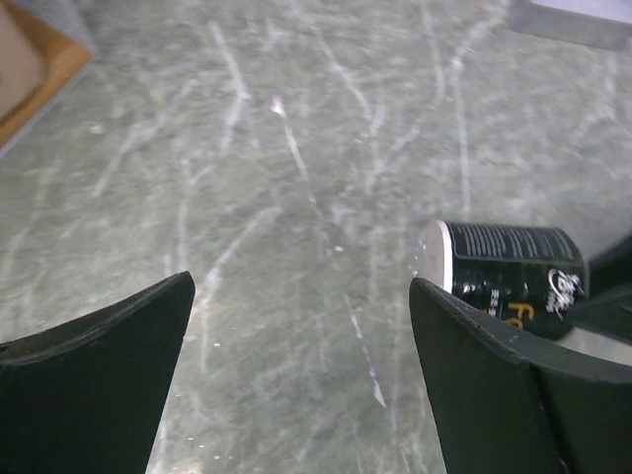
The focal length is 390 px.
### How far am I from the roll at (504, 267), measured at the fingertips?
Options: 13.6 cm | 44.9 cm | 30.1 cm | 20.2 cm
20.2 cm

